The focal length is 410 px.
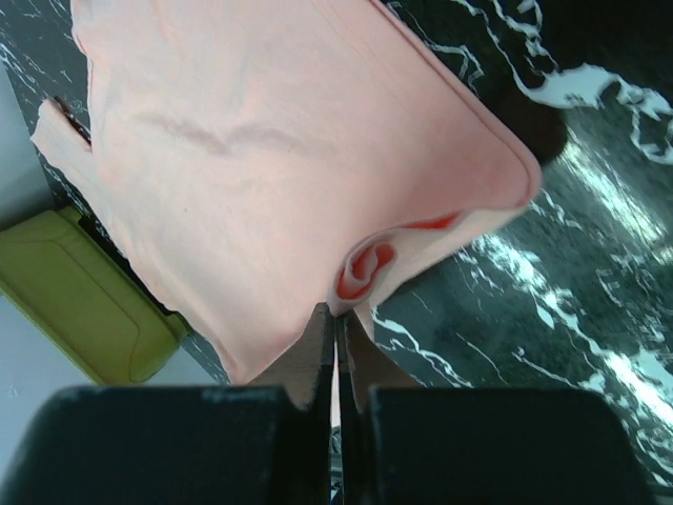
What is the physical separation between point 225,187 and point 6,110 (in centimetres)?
44.2

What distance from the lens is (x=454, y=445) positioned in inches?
1.23

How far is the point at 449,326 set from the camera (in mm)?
289

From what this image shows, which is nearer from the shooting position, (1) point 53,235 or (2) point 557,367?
(2) point 557,367

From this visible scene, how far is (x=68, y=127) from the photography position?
19.21 inches

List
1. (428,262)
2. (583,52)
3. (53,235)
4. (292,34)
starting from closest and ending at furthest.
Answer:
(583,52)
(292,34)
(428,262)
(53,235)

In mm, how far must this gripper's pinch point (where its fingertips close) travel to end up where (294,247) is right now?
197

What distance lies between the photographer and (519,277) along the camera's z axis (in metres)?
0.224

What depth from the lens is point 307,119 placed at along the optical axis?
0.245 metres

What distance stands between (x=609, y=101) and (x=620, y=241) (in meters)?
0.063

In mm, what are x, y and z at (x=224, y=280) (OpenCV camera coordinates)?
(-140, 28, 496)

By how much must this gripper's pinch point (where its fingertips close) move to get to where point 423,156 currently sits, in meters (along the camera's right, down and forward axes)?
(0.044, -0.071, 0.062)

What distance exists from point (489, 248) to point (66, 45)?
414 millimetres

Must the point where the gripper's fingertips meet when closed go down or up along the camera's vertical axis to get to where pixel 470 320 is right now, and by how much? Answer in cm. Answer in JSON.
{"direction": "down", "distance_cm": 2.2}

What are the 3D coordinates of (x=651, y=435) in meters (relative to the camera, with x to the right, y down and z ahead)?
(0.181, 0.104, 0.237)

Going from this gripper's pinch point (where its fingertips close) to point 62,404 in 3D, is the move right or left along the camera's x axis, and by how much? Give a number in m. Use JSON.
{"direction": "left", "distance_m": 0.021}

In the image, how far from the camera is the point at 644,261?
0.177 metres

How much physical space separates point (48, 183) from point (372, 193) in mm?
753

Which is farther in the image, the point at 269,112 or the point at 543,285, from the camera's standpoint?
the point at 269,112

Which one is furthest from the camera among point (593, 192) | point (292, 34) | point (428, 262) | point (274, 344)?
point (274, 344)

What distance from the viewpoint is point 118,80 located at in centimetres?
34.9

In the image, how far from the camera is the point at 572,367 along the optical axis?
0.242 meters

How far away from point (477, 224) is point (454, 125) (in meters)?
0.050

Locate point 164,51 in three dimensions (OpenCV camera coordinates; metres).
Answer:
(-0.124, -0.145, 0.287)

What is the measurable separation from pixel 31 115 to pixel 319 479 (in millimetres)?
694

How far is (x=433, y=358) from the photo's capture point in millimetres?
327

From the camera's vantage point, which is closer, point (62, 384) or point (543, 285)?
point (543, 285)
